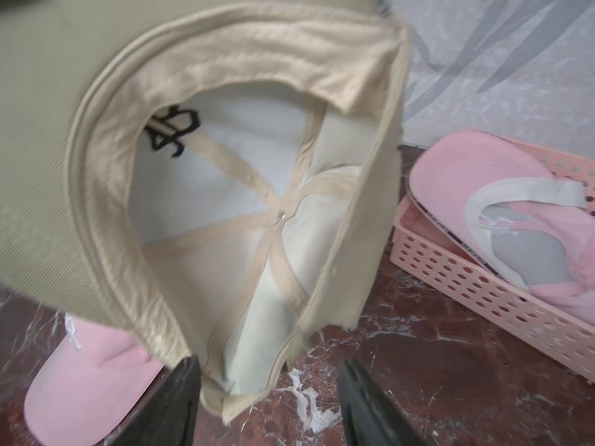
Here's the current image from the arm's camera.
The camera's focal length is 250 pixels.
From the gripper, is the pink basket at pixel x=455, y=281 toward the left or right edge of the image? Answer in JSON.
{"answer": "right"}
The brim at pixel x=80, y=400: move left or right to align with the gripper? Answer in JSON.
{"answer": "right"}
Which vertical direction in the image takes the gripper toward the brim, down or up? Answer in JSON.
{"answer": "down"}
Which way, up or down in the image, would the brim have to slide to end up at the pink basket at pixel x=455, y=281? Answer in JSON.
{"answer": "up"}
